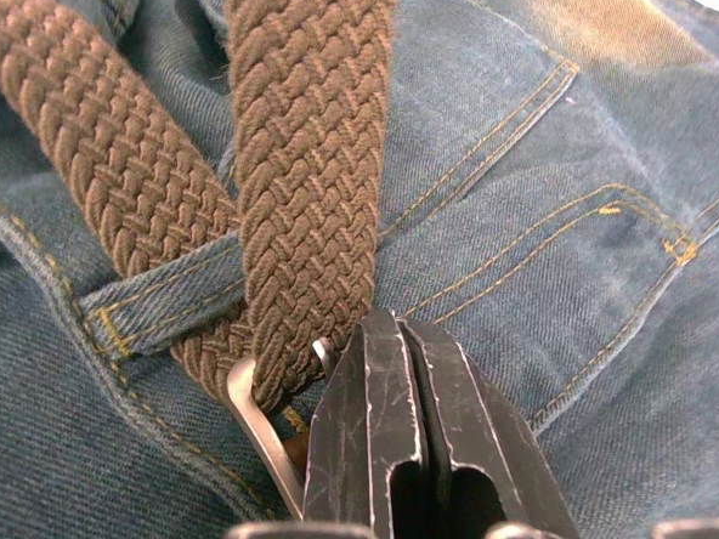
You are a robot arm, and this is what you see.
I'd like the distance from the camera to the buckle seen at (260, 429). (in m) 0.09 m
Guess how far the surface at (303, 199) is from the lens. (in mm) 87 mm
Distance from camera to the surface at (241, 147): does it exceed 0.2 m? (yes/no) no
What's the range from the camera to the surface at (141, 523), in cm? 9 cm
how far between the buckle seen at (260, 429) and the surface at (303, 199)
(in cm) 4 cm
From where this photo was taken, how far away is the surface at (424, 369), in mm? 75 mm
